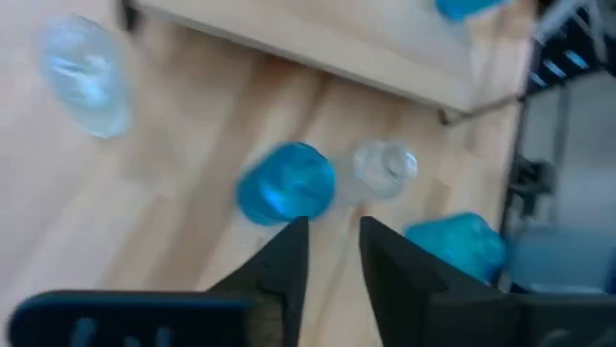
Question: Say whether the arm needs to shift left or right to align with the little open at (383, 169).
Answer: right

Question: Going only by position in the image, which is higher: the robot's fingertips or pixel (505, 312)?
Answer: the robot's fingertips

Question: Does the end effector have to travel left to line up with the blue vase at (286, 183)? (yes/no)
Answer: yes

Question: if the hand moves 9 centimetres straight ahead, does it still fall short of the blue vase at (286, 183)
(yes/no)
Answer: yes

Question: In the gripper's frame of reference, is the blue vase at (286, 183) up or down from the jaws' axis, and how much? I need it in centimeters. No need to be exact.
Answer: 3 centimetres down

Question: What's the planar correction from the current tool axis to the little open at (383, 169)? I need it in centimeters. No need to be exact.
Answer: 5 centimetres right, then 3 centimetres down

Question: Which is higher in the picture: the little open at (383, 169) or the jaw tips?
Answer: the little open at (383, 169)

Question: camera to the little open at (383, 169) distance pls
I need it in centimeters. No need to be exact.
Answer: 27 centimetres

